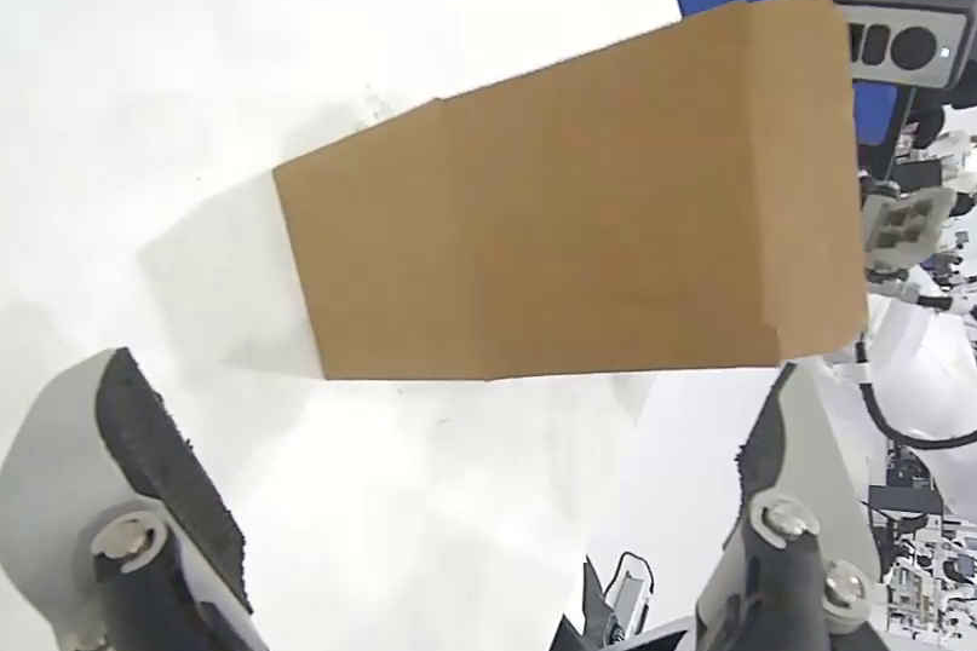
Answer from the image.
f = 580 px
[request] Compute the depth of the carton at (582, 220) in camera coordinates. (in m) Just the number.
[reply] 0.141
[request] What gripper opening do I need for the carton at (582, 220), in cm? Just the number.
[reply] 7.6
